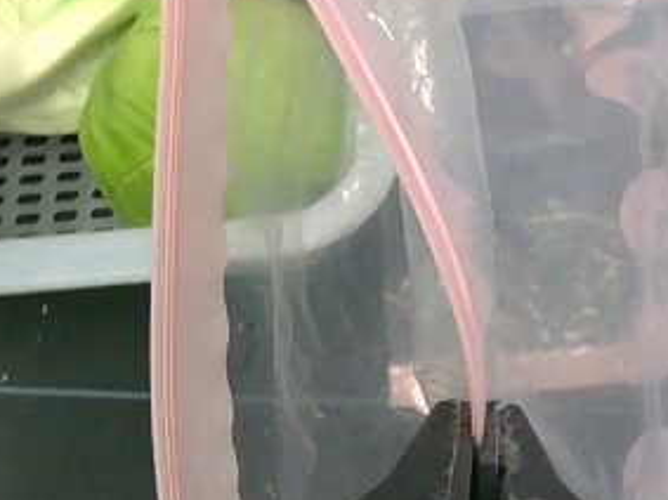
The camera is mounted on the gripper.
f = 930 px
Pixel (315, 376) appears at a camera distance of 35.5 cm.
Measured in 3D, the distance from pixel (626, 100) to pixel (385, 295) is 13.8 cm.
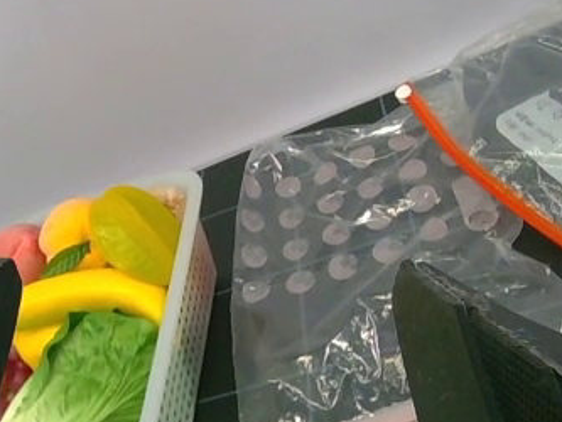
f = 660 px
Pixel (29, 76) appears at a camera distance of 68.9 cm.
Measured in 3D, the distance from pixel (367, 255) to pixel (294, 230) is 8.3 cm.
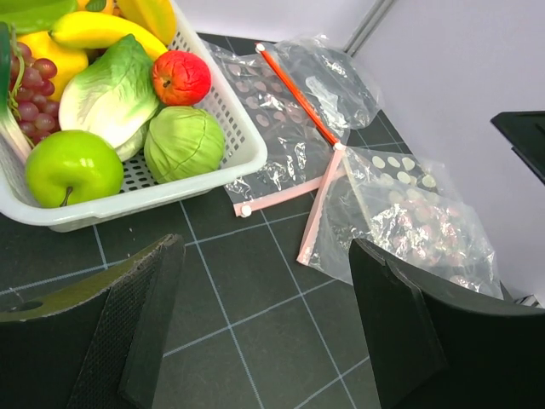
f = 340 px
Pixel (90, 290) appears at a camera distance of 8.6 cm.
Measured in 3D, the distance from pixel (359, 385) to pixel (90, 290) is 41.0 cm.
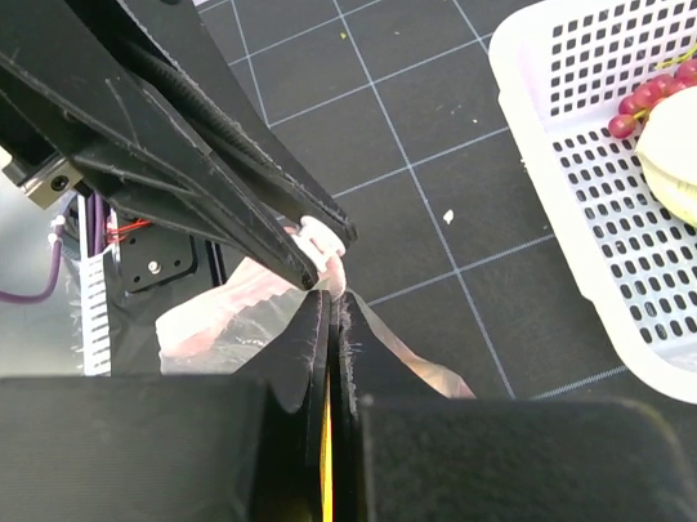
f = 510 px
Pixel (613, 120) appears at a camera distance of 37.9 cm.
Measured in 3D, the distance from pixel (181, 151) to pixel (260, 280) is 5.3 cm.
